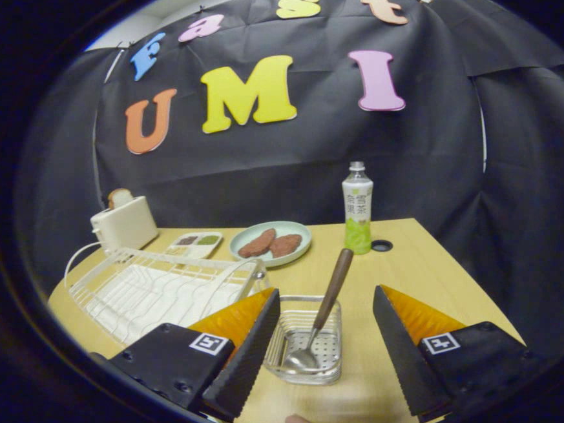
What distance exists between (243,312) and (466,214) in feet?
2.825

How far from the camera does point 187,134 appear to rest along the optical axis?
0.693 meters

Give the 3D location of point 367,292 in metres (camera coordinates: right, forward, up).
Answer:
(0.133, 0.298, -0.155)

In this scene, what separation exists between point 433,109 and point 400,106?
13.1 centimetres

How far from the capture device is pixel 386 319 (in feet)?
0.339

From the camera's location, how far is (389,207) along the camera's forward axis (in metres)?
0.637

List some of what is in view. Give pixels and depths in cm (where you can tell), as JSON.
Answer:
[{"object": "round pale green plate", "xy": [286, 229], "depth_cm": 58.7}, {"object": "white wire dish rack", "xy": [154, 281]}, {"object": "pale wood table", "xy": [426, 275], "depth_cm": 30.0}, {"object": "small clear plastic basket", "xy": [327, 350]}, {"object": "cream toaster", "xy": [124, 225]}, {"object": "divided white tray", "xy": [196, 243], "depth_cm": 58.2}]

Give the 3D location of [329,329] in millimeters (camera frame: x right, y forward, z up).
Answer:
(52, 228, -179)

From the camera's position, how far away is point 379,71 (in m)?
0.483

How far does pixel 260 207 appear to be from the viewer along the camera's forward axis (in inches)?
28.75

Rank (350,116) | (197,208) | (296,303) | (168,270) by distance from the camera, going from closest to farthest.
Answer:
(296,303) → (168,270) → (350,116) → (197,208)

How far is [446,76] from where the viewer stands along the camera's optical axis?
1.349 ft

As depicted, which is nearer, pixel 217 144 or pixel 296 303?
pixel 296 303

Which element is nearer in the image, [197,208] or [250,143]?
[250,143]

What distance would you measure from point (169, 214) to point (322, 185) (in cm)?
66.4

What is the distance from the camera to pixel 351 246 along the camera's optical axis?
41.3cm

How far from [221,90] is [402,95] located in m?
0.633

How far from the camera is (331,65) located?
517 millimetres
